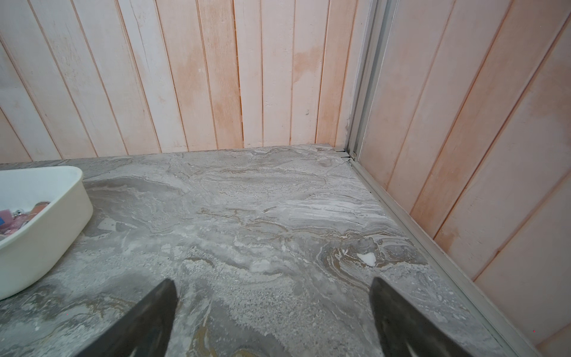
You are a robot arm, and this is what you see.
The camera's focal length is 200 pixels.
Give the depth of pixel <382, 59> relative to the camera. Measure in millimetres.
418 mm
Tell me the distance from the camera to pixel <384, 117>. Measure in millimetres.
422 mm
Can you tell me whether pixel <257, 172> or pixel <44, 234> is closer to the camera?
pixel <44, 234>
